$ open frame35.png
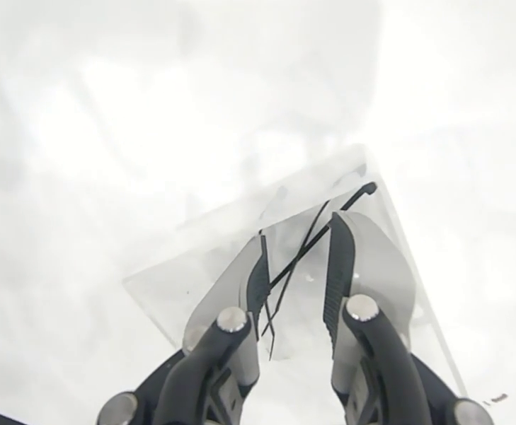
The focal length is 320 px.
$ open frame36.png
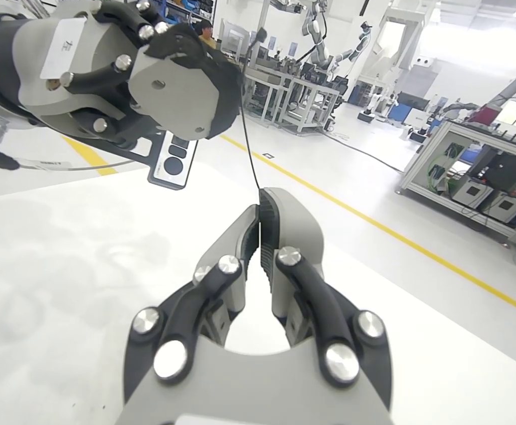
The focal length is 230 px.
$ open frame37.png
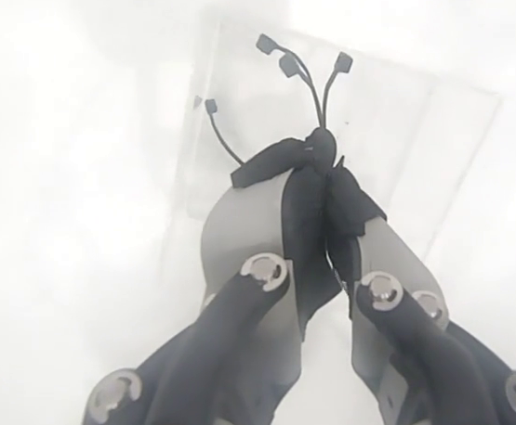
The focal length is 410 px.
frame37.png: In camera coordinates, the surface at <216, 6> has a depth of 14.4 cm.
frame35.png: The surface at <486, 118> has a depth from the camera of 10.1 cm.
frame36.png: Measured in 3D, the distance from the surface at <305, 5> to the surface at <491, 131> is 321.9 cm.
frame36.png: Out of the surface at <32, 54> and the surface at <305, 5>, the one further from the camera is the surface at <305, 5>.
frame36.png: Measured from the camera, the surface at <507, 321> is 151.1 cm away.
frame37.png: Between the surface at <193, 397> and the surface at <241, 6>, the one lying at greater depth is the surface at <241, 6>.
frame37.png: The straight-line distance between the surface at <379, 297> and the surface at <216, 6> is 11.4 cm.
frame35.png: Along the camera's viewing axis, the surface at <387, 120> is 11.0 cm out.
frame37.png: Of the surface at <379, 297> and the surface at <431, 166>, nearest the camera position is the surface at <379, 297>.
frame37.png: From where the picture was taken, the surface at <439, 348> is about 7.5 cm away.
